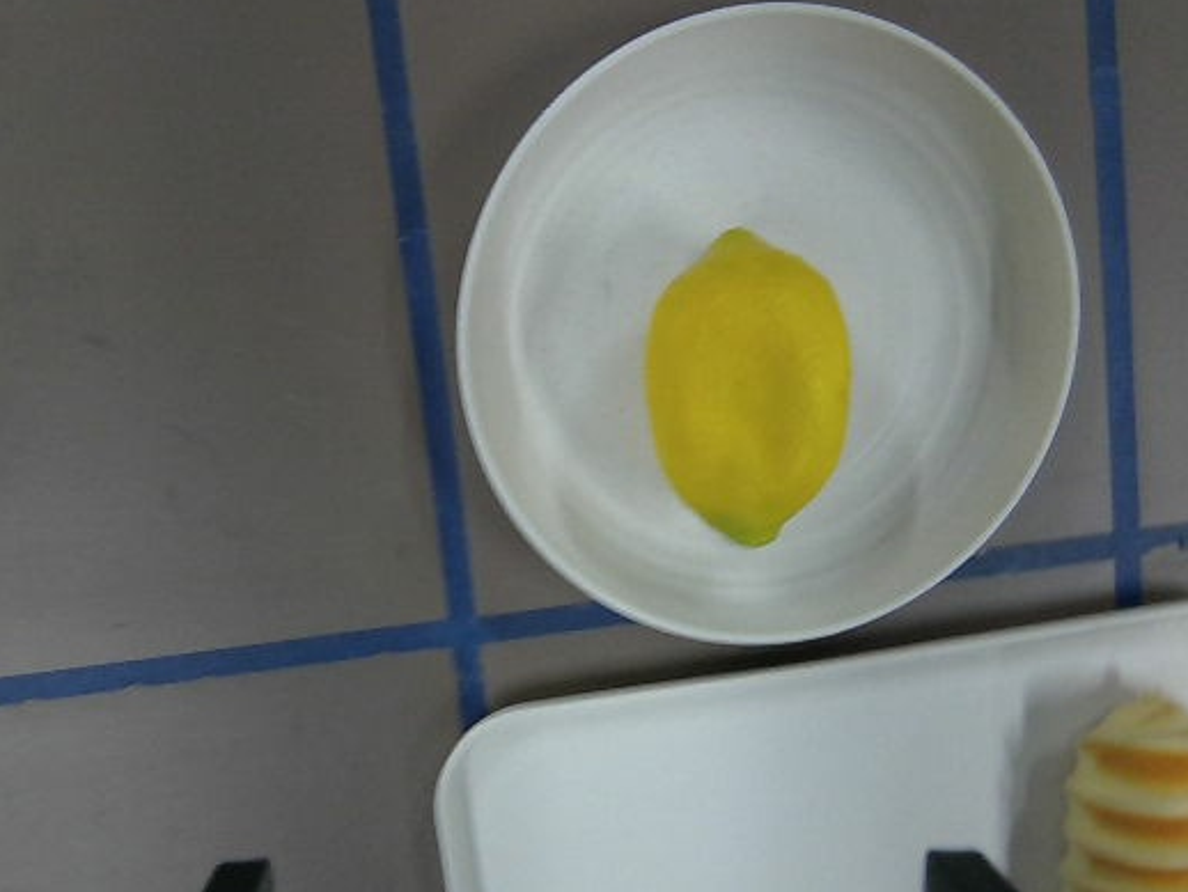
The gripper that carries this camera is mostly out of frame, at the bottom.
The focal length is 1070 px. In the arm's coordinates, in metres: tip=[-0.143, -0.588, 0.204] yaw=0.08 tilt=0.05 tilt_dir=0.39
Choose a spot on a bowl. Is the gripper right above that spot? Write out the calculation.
Bowl: at (822, 129)
Where the gripper would land: (520, 602)
Offset right in the picture ≈ 0.101 m
Offset up in the picture ≈ 0.156 m
Picture right, in the arm's axes = (cos(yaw), sin(yaw)) = (cos(0.08), sin(0.08)) = (0.997, 0.080)
Picture up, in the arm's axes = (-sin(yaw), cos(yaw)) = (-0.080, 0.997)
Move = offset right · picture right + offset up · picture up = 0.101 · (0.997, 0.080) + 0.156 · (-0.080, 0.997) = (0.088, 0.164) m
New position = tip + move = (-0.143, -0.588) + (0.088, 0.164) = (-0.055, -0.424) m
Distance to move = √(0.088² + 0.164²) = 0.186 m
Lined up (within 0.02 m)? 0.186 ≥ 0.02, so no
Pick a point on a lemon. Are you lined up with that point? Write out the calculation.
Lemon: at (746, 345)
Where the gripper would land: (520, 602)
Offset right in the picture ≈ 0.062 m
Offset up in the picture ≈ 0.085 m
Picture right, in the arm's axes = (cos(yaw), sin(yaw)) = (cos(0.08), sin(0.08)) = (0.997, 0.080)
Picture up, in the arm's axes = (-sin(yaw), cos(yaw)) = (-0.080, 0.997)
Move = offset right · picture right + offset up · picture up = 0.062 · (0.997, 0.080) + 0.085 · (-0.080, 0.997) = (0.055, 0.090) m
New position = tip + move = (-0.143, -0.588) + (0.055, 0.090) = (-0.088, -0.498) m
Distance to move = √(0.055² + 0.090²) = 0.105 m
Lined up (within 0.02 m)? 0.105 ≥ 0.02, so no
